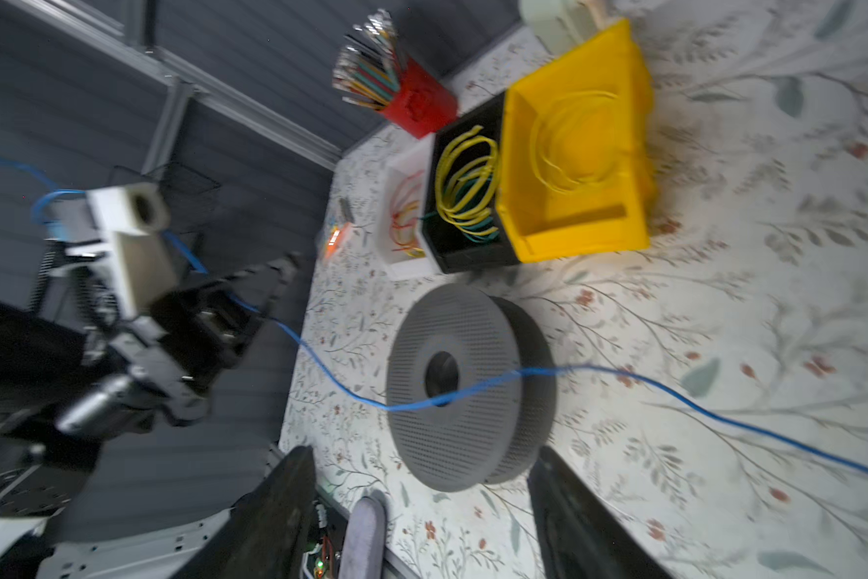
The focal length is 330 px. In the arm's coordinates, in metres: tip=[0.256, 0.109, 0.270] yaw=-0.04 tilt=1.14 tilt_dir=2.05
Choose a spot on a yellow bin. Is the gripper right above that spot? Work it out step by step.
Yellow bin: at (581, 238)
Going straight down, the gripper lands at: (668, 449)
Error right in the image ≈ -0.013 m
Error up in the image ≈ 0.166 m
Image right, in the arm's axes = (cos(yaw), sin(yaw)) = (cos(-0.04), sin(-0.04)) = (0.999, -0.040)
Image up, in the arm's axes = (-sin(yaw), cos(yaw)) = (0.040, 0.999)
Move = error right · image right + error up · image up = -0.013 · (0.999, -0.040) + 0.166 · (0.040, 0.999) = (-0.006, 0.166) m
New position = tip + move = (0.256, 0.109) + (-0.006, 0.166) = (0.250, 0.275) m
Length of the move = √((-0.006)² + 0.166²) = 0.166 m
Lined up (within 0.02 m)? 0.166 ≥ 0.02, so no
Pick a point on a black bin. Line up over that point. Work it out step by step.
Black bin: at (479, 256)
Going straight down, the gripper lands at: (668, 449)
Error right in the image ≈ -0.131 m
Error up in the image ≈ 0.195 m
Image right, in the arm's axes = (cos(yaw), sin(yaw)) = (cos(-0.04), sin(-0.04)) = (0.999, -0.040)
Image up, in the arm's axes = (-sin(yaw), cos(yaw)) = (0.040, 0.999)
Move = error right · image right + error up · image up = -0.131 · (0.999, -0.040) + 0.195 · (0.040, 0.999) = (-0.123, 0.200) m
New position = tip + move = (0.256, 0.109) + (-0.123, 0.200) = (0.133, 0.309) m
Length of the move = √((-0.123)² + 0.200²) = 0.235 m
Lined up before the move (within 0.02 m)? 0.235 ≥ 0.02, so no
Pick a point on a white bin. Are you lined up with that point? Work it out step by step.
White bin: at (407, 269)
Going straight down, the gripper lands at: (668, 449)
Error right in the image ≈ -0.265 m
Error up in the image ≈ 0.230 m
Image right, in the arm's axes = (cos(yaw), sin(yaw)) = (cos(-0.04), sin(-0.04)) = (0.999, -0.040)
Image up, in the arm's axes = (-sin(yaw), cos(yaw)) = (0.040, 0.999)
Move = error right · image right + error up · image up = -0.265 · (0.999, -0.040) + 0.230 · (0.040, 0.999) = (-0.256, 0.240) m
New position = tip + move = (0.256, 0.109) + (-0.256, 0.240) = (0.000, 0.349) m
Length of the move = √((-0.256)² + 0.240²) = 0.351 m
Lined up (within 0.02 m)? 0.351 ≥ 0.02, so no
